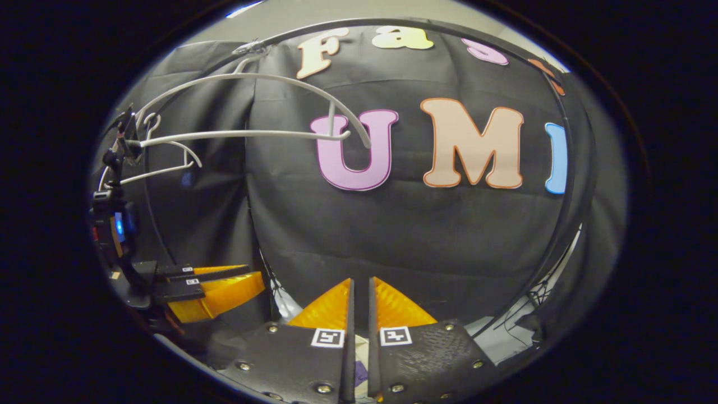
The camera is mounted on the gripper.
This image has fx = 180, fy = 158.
### Of the two, pixel [288, 116] and pixel [213, 156], which is closest to the camera?
Pixel [213, 156] is in front.

### How much distance separates the camera from pixel [208, 223], in cm?
Looks like 51.2 centimeters.

### Is pixel [339, 279] set back farther from the camera than pixel [412, 166]? (Y/N)
Y

